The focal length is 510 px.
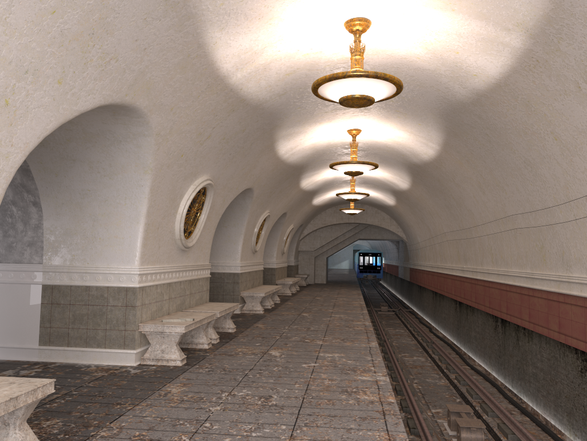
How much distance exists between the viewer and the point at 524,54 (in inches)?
204

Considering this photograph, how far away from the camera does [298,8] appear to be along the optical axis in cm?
520

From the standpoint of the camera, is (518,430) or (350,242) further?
(350,242)

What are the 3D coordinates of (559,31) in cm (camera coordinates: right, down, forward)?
(236, -167, 451)

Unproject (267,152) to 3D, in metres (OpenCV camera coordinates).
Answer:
(-0.50, -1.32, 9.89)

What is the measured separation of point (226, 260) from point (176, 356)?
6.06 meters

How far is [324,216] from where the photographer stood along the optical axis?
24.8 meters

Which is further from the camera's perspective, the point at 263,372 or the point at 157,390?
the point at 263,372

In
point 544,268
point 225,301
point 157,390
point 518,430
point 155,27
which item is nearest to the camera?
point 155,27

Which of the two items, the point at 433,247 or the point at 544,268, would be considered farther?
the point at 433,247

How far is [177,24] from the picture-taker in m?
4.56

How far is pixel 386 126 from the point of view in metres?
9.91

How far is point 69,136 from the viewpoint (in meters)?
5.86

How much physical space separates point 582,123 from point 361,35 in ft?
8.25

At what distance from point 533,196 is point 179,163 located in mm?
5112

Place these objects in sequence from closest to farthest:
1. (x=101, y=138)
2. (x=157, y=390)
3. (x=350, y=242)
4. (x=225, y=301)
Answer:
(x=157, y=390) → (x=101, y=138) → (x=225, y=301) → (x=350, y=242)

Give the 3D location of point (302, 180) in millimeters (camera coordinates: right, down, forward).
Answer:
(253, -1151, 14483)

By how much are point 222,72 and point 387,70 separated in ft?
8.03

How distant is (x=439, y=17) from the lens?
5275 millimetres

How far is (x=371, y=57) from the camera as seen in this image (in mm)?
6641

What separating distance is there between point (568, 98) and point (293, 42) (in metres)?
3.02

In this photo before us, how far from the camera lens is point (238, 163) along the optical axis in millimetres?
9087

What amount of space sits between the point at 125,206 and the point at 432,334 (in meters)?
12.6
